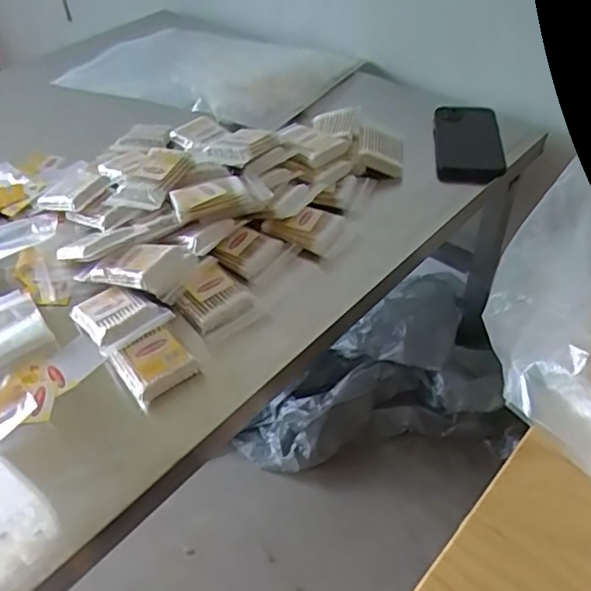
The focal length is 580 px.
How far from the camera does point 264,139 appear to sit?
638 mm

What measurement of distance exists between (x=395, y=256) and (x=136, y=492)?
319mm

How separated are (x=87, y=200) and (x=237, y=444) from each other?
0.49 m

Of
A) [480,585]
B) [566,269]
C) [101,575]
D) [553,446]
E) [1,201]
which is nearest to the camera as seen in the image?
[480,585]

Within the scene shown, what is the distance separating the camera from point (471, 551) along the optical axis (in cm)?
32.1

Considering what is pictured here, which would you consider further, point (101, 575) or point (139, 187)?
point (101, 575)

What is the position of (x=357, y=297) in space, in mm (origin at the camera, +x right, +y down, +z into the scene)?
(58, 2, 545)

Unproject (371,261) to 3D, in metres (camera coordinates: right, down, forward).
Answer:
(0.074, -0.033, 0.571)

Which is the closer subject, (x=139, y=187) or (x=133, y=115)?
(x=139, y=187)

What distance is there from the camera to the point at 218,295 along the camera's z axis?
0.53 m

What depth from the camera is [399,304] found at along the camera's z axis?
89.6 cm

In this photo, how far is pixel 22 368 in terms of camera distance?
19.71 inches

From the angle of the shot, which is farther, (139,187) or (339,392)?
(339,392)

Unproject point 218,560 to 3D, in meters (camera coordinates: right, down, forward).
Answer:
(-0.112, 0.385, 0.849)

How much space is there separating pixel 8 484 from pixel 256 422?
55.3 cm

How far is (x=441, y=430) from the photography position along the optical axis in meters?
0.95

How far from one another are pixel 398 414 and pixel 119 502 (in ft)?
2.04

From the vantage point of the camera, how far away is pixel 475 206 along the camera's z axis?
25.77 inches

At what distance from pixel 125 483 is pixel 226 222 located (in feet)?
0.85

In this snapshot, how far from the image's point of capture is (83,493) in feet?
1.39

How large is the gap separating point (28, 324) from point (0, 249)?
112 mm

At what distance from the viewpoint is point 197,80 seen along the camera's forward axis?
87.3 cm

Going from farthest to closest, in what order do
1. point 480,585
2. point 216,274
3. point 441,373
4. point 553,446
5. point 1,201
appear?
1. point 441,373
2. point 1,201
3. point 216,274
4. point 553,446
5. point 480,585
